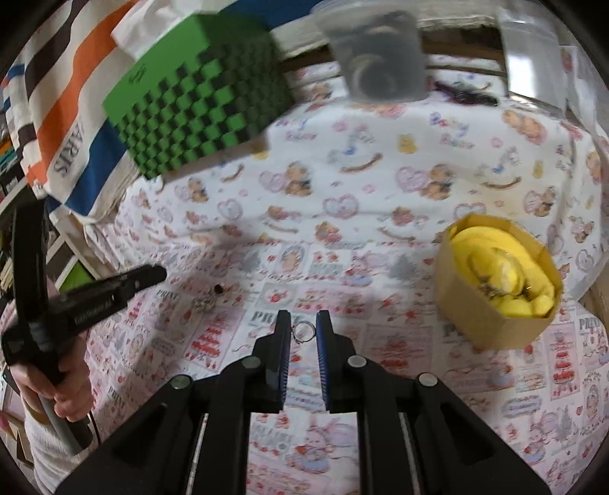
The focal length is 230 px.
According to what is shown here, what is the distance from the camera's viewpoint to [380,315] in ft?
0.600

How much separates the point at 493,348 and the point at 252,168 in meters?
0.263

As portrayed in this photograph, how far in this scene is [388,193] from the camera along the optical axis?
197 millimetres

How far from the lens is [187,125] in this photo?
0.554ft

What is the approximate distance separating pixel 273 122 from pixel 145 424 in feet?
0.747

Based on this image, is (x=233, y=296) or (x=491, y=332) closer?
(x=491, y=332)

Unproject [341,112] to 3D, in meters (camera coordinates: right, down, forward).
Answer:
(0.031, -0.115, 0.159)

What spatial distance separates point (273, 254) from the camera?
0.277 meters

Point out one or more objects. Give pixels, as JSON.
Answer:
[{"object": "translucent plastic container", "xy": [377, 57]}]

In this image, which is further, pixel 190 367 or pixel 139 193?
pixel 139 193

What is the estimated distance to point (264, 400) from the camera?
62 millimetres

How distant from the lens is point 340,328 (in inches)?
7.29

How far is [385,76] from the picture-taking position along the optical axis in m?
0.135

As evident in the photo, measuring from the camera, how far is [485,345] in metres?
0.119

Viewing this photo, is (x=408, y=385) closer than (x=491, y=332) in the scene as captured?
Yes

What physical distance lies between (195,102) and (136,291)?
169 millimetres

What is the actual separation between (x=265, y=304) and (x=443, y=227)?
19.6 cm

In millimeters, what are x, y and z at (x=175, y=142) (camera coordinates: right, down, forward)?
(-126, -114, 185)
